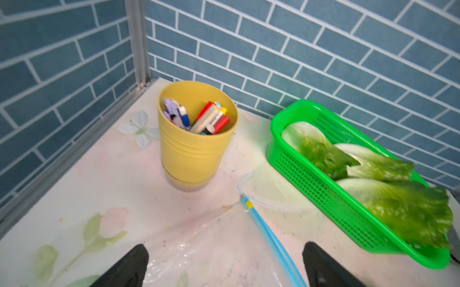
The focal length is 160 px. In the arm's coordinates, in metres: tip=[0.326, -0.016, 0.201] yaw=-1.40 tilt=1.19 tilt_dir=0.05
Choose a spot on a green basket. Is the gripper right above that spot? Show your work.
Green basket: at (376, 238)
Spot straight below the gripper: (185, 277)
Gap right in the image ≈ 0.340 m
Gap up in the image ≈ 0.060 m
Image right, in the arm's axes = (cos(yaw), sin(yaw)) = (cos(-1.40), sin(-1.40)) = (0.170, -0.985)
Image up, in the arm's axes = (-sin(yaw), cos(yaw)) = (0.985, 0.170)
Move = gap right × image right + gap up × image up = 0.340 × (0.170, -0.985) + 0.060 × (0.985, 0.170) = (0.117, -0.325) m
Target = tip + move = (0.326, -0.016) + (0.117, -0.325) = (0.443, -0.341) m
Length of the move = √(0.117² + (-0.325)²) = 0.345 m
Lined up (within 0.02 m)? 0.345 ≥ 0.02, so no
